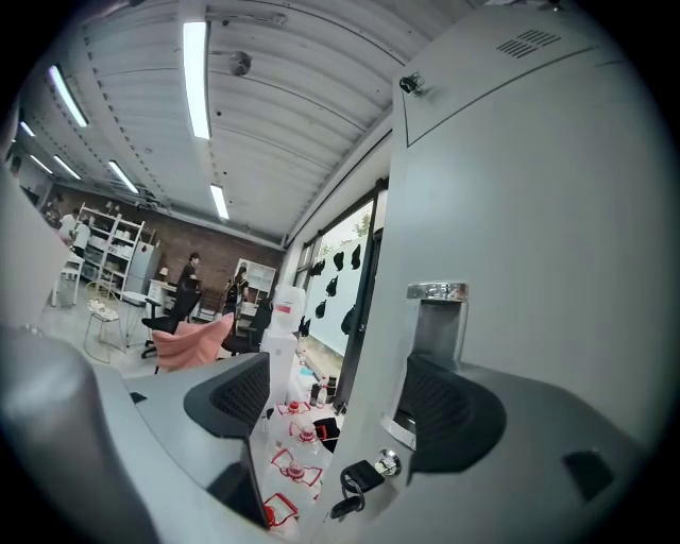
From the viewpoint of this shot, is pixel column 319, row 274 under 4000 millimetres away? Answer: yes
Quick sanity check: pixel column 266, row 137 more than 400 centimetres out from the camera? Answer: no
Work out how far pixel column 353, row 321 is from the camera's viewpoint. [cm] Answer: 125.0 centimetres
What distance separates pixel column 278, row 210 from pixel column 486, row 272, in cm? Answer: 356.8 centimetres
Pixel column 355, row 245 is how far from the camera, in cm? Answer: 178.9 centimetres
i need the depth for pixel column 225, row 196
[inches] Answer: 106.7 inches
